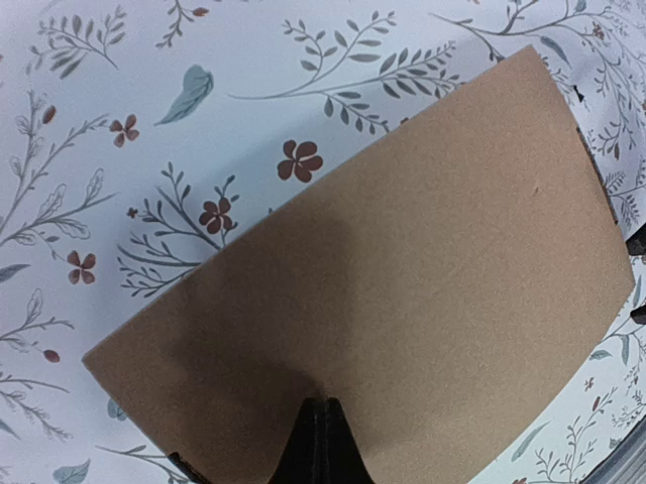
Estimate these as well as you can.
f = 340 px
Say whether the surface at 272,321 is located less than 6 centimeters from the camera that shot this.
No
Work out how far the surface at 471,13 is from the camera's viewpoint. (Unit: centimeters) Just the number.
13.8
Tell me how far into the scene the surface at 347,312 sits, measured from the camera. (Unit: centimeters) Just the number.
9.7
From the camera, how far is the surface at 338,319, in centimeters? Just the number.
9.6
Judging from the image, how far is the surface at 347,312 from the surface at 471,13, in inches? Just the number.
6.2
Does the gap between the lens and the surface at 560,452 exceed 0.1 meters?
Yes
